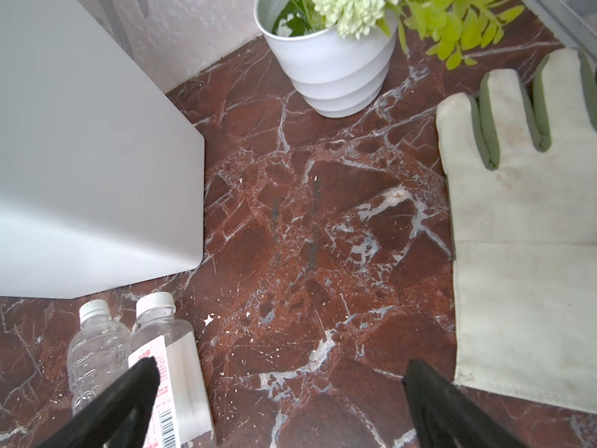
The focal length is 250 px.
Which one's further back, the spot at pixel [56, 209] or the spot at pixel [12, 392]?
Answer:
The spot at pixel [12, 392].
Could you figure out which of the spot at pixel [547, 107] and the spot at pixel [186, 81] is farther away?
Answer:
The spot at pixel [186, 81].
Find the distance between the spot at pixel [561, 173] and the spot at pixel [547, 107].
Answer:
5.5cm.
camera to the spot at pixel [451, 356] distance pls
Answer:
20.4cm.
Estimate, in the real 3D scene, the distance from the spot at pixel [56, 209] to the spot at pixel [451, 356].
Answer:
30.5cm.
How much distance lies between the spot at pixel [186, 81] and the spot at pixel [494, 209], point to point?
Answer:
48.3cm.
